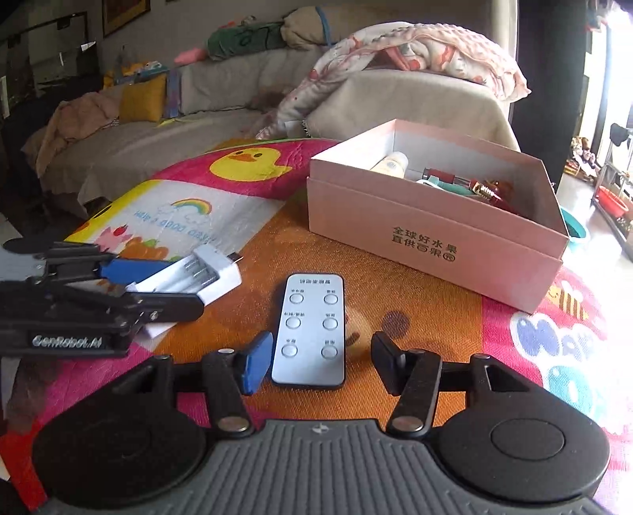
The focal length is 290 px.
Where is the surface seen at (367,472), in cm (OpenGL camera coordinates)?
(0.8, -3.7, -4.3)

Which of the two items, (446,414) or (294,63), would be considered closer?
(446,414)

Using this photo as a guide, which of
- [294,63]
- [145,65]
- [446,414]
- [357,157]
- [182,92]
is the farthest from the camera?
[145,65]

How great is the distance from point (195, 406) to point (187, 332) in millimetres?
61

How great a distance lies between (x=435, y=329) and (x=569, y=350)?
4.32 inches

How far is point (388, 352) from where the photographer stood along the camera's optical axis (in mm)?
106

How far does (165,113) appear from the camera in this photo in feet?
4.114

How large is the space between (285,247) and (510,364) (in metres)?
0.190

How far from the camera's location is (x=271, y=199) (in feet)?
1.010

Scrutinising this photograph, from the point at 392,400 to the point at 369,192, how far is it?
0.135m

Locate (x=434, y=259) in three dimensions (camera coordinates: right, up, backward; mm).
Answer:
(81, 6, -199)

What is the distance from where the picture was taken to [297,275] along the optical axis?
0.205 m

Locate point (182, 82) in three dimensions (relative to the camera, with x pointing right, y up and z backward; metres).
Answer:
(-0.703, 0.940, -1.166)

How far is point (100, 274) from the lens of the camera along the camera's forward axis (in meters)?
0.168

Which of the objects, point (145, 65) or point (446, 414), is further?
point (145, 65)

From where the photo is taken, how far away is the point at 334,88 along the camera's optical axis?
47.4 centimetres

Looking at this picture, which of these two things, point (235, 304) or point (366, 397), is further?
point (235, 304)

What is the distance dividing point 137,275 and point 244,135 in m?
0.677

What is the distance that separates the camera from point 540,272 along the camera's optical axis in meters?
0.156

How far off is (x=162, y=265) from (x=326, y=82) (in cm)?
45.1

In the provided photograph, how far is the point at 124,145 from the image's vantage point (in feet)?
2.978

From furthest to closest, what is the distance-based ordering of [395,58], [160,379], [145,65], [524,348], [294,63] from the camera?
1. [145,65]
2. [294,63]
3. [395,58]
4. [524,348]
5. [160,379]

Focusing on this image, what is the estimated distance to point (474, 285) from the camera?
0.191m
